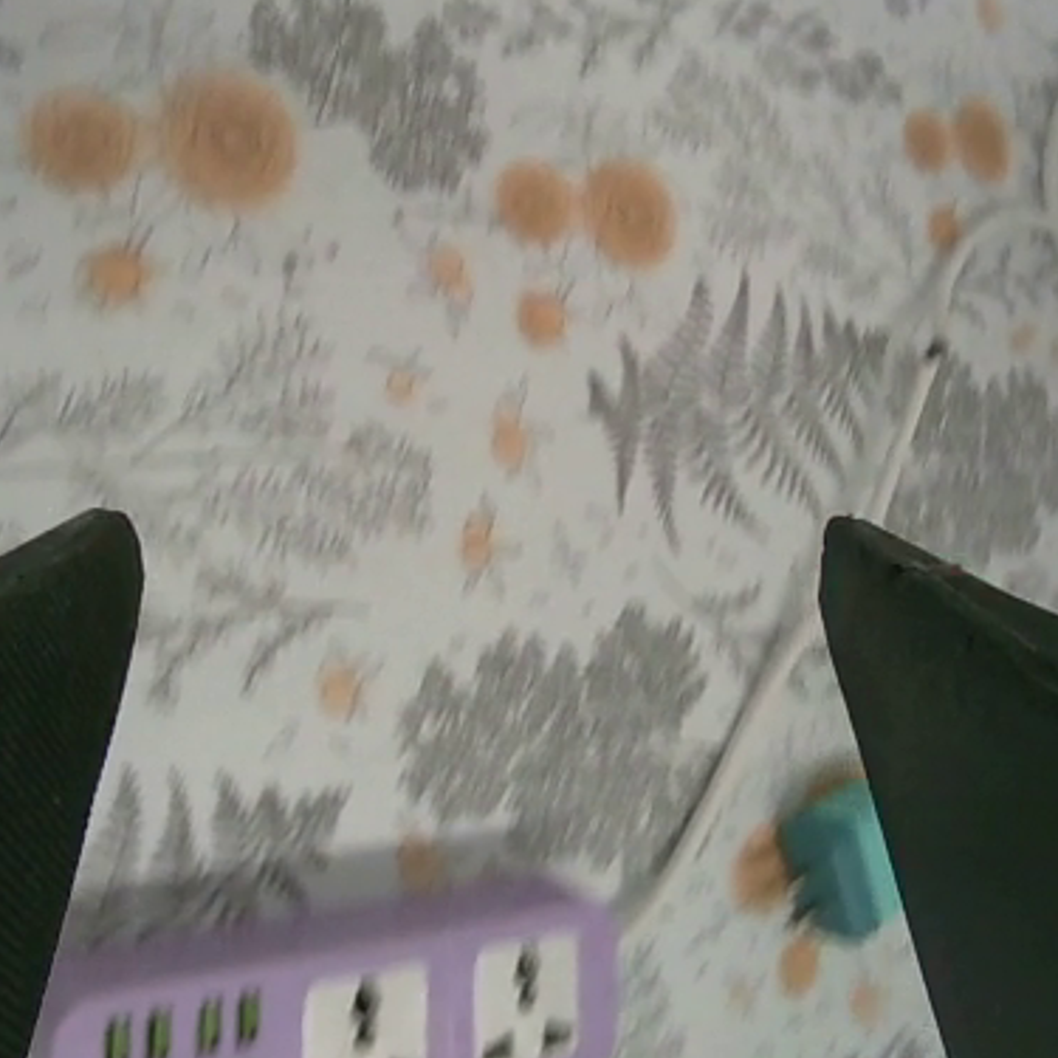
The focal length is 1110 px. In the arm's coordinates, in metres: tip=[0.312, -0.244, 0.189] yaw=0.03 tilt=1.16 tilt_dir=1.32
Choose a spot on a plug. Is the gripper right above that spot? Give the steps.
Plug: pixel (529, 1014)
Spot straight below the gripper: (136, 582)
Error right in the image ≈ 0.110 m
Error up in the image ≈ -0.117 m
Image right, in the arm's axes = (cos(yaw), sin(yaw)) = (cos(0.03), sin(0.03)) = (1.000, 0.030)
Image up, in the arm's axes = (-sin(yaw), cos(yaw)) = (-0.030, 1.000)
Move = error right × image right + error up × image up = 0.110 × (1.000, 0.030) + (-0.117) × (-0.030, 1.000) = (0.114, -0.114) m
Goal = tip + move = (0.312, -0.244) + (0.114, -0.114) = (0.426, -0.358) m
Distance to move = √(0.114² + (-0.114)²) = 0.161 m
Lined up (within 0.02 m)? 0.161 ≥ 0.02, so no
